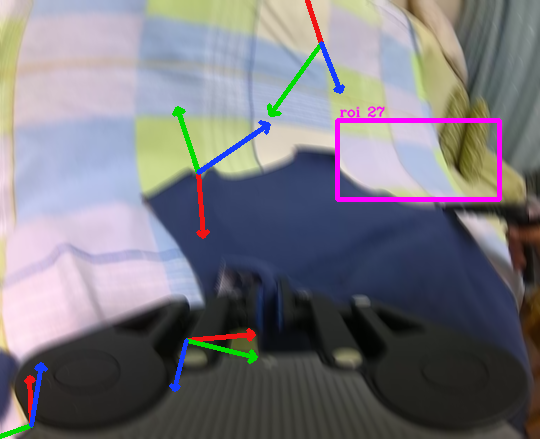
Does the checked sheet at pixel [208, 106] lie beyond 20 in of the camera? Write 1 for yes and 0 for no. 0
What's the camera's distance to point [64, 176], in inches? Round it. approximately 9 in
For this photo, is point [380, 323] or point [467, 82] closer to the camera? point [380, 323]
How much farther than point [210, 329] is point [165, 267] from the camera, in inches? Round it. approximately 5 in
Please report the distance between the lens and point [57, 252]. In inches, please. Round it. approximately 6 in
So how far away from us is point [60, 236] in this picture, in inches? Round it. approximately 7 in
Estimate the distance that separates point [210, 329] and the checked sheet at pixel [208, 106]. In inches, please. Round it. approximately 13 in
